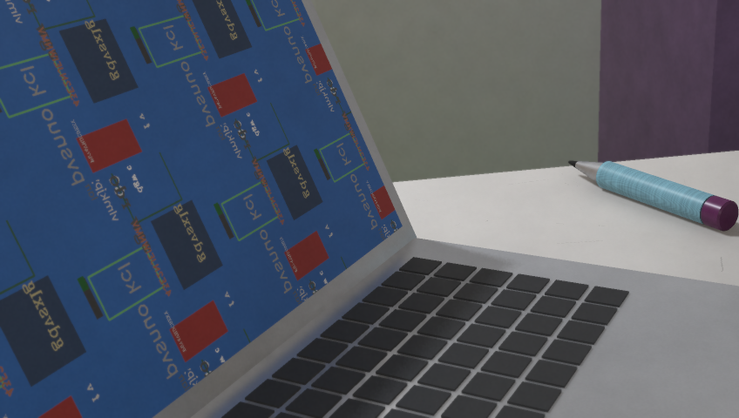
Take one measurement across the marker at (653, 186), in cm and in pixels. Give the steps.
Real size ~ 1.7 cm
Edge pixels: (648, 204), (657, 176)
Apparent size = sqrt((657 - 648)**2 + (204 - 176)**2) = 29 px
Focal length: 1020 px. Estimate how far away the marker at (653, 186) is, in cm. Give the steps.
Distance = focal length * real size / apparent size = 1020 * 1.7 / 29 = 59.8 cm
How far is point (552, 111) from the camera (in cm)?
288.9
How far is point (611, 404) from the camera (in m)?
0.381
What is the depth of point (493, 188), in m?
0.649
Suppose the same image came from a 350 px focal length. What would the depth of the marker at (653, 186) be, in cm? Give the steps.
Distance = focal length * real size / apparent size = 350 * 1.7 / 29 = 20.5 cm
